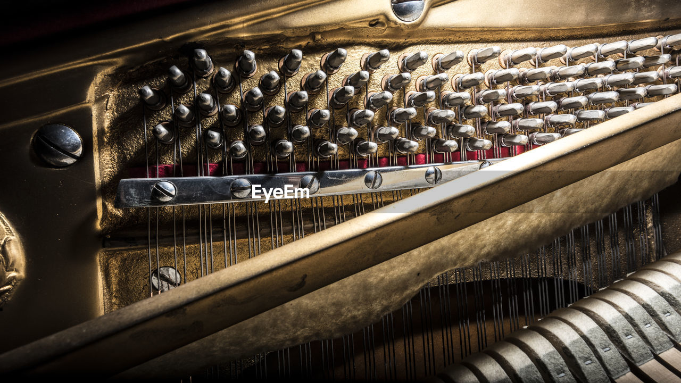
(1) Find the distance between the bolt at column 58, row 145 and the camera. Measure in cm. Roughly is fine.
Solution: About 21 centimetres.
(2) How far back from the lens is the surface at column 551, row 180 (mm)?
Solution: Approximately 210 millimetres.
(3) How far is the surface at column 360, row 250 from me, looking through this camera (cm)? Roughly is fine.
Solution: I'd estimate 18 centimetres.
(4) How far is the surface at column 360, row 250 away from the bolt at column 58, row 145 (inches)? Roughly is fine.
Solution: roughly 6 inches
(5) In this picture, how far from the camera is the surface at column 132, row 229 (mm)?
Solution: I'd say 232 millimetres.
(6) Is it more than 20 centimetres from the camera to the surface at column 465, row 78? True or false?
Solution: true
